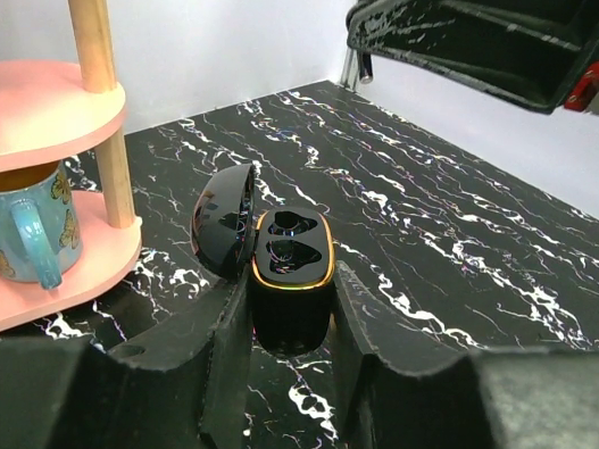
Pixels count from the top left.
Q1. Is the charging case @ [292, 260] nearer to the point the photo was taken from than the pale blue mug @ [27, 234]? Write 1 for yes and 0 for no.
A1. 1

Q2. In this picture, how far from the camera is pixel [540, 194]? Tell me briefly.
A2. The distance between the lens and pixel [540, 194] is 29.0 inches.

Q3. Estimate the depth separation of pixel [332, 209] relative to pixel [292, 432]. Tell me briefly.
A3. Depth-wise, pixel [332, 209] exceeds pixel [292, 432] by 9.7 inches.

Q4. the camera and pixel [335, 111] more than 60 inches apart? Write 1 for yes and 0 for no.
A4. 0

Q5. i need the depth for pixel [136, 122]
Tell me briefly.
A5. Looking through the camera, pixel [136, 122] is about 28.4 inches away.

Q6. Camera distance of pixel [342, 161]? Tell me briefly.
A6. Measured from the camera, pixel [342, 161] is 28.9 inches away.

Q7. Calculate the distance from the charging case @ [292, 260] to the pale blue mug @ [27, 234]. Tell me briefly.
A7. The distance separating the charging case @ [292, 260] and the pale blue mug @ [27, 234] is roughly 12.5 inches.

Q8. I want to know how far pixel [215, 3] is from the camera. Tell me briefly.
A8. From where the picture was taken, pixel [215, 3] is about 27.5 inches away.

